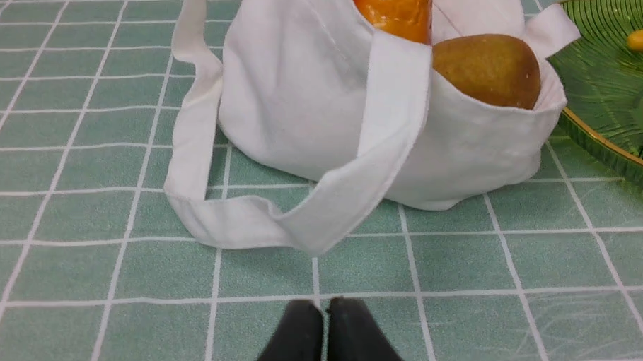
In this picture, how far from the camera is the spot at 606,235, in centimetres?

The camera is 32.6 centimetres from the spot at 606,235.

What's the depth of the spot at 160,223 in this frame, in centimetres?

About 32.9 centimetres.

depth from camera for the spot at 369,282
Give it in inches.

11.9 inches, roughly.

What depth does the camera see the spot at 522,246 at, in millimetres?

320 millimetres from the camera.

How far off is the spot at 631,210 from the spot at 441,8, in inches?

About 6.7 inches apart.

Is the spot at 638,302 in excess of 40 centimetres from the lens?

nope

